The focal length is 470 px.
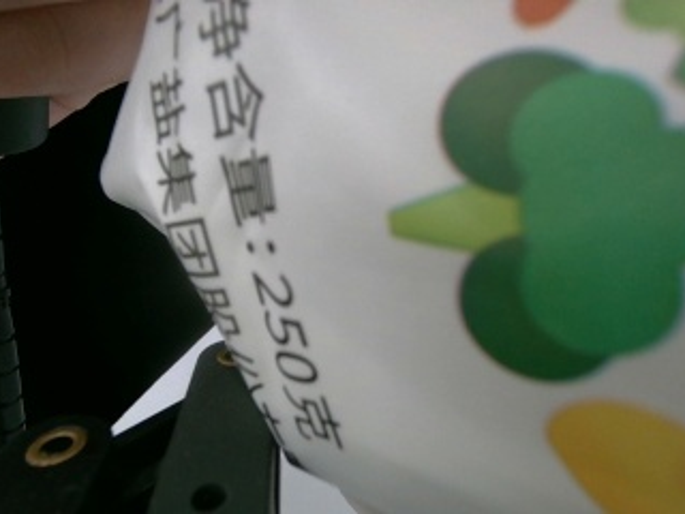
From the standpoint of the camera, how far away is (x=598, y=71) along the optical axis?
4.5 cm

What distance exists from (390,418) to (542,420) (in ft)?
0.06

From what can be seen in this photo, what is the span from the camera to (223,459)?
6.9 cm

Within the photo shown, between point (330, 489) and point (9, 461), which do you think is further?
point (330, 489)

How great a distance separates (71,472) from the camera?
0.223 feet

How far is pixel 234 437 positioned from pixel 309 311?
2.6 cm

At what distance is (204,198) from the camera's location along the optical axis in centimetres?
6.9

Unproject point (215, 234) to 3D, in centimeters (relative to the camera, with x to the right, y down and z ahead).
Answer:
(-1.9, -0.3, 6.9)

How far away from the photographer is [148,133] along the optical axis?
0.07 meters

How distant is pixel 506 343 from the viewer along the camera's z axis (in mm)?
53

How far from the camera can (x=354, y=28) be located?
0.181 feet

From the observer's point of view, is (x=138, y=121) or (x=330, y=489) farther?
(x=330, y=489)

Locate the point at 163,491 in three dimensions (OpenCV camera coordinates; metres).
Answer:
(-0.025, 0.033, 0.064)

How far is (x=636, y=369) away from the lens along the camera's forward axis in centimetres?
4.8

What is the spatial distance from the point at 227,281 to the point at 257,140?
0.85 inches

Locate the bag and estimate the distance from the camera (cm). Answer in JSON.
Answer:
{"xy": [482, 215], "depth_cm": 5.1}

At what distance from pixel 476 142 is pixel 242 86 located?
33mm
